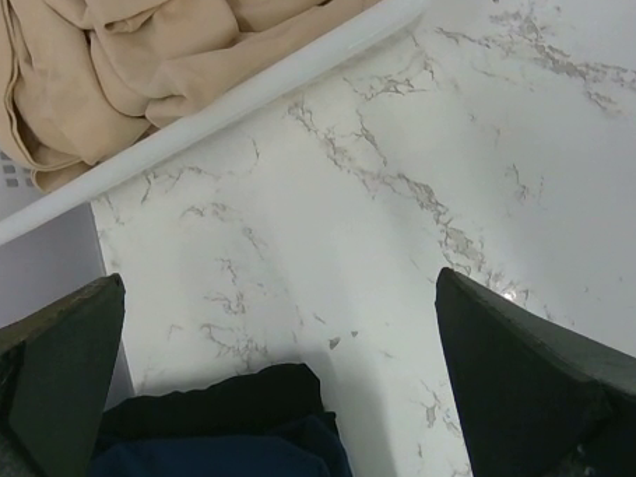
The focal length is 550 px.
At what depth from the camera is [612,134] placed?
0.878 feet

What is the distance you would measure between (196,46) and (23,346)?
0.760ft

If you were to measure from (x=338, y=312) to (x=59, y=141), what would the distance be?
212mm

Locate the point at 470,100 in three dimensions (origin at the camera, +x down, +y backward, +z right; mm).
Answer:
(-74, -296, 81)

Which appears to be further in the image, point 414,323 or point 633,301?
point 414,323

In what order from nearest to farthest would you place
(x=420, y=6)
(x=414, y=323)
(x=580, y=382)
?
1. (x=580, y=382)
2. (x=420, y=6)
3. (x=414, y=323)

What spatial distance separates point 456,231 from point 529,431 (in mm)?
210

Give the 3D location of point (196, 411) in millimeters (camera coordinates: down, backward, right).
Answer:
(107, -338, -75)

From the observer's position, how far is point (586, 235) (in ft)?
0.898

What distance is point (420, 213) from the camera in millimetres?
309

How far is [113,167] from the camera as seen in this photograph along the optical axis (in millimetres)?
267

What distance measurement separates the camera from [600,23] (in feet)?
0.881

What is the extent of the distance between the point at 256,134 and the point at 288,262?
0.085m

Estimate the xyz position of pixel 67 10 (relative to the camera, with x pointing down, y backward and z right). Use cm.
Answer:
(-14.1, -32.4, -15.5)

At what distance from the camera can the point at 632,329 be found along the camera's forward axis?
266 millimetres

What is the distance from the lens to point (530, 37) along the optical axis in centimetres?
28.2

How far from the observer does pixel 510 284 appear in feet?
0.950

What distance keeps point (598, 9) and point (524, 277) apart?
136 millimetres

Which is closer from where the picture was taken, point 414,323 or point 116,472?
point 414,323

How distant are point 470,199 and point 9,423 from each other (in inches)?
9.97

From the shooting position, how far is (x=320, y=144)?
1.097 ft

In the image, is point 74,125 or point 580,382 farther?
point 74,125

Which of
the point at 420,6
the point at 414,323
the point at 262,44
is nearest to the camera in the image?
the point at 420,6
